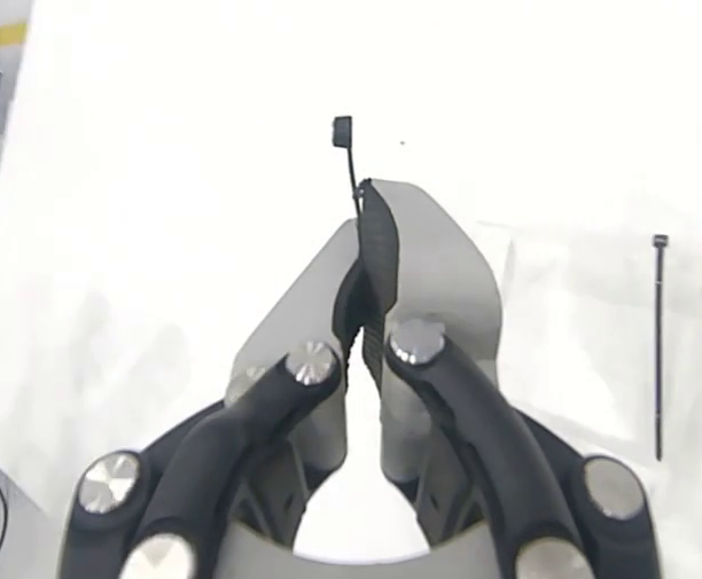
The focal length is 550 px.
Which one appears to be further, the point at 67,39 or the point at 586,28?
the point at 67,39

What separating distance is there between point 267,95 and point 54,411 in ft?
1.205

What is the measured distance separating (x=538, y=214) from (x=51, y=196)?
1.651 ft

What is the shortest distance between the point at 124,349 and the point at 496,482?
17.01 inches

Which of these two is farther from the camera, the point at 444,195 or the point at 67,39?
the point at 67,39

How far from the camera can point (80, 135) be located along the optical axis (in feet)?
1.674

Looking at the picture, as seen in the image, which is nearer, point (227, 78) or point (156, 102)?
point (227, 78)

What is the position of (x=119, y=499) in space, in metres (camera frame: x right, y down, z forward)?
(-0.029, 0.026, 0.072)

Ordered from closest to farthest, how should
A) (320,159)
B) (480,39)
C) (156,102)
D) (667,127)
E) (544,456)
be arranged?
(544,456) < (667,127) < (480,39) < (320,159) < (156,102)

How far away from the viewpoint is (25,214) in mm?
573

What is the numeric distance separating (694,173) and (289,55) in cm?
25.7

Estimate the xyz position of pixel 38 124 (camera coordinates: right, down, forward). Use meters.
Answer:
(-0.342, -0.188, 0.566)

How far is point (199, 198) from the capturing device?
0.397 m

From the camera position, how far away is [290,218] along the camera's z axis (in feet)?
1.120

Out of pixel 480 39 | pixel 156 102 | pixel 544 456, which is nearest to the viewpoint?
pixel 544 456

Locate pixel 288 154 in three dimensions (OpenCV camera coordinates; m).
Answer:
(-0.038, -0.095, 0.342)

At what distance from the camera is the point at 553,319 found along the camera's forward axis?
0.798 ft

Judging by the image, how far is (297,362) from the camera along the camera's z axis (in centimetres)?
8.4

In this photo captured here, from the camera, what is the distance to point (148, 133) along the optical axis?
1.443ft

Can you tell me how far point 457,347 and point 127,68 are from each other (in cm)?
48.8

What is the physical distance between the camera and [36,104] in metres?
0.571

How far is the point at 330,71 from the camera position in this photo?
0.320 metres

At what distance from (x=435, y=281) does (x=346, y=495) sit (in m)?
0.248
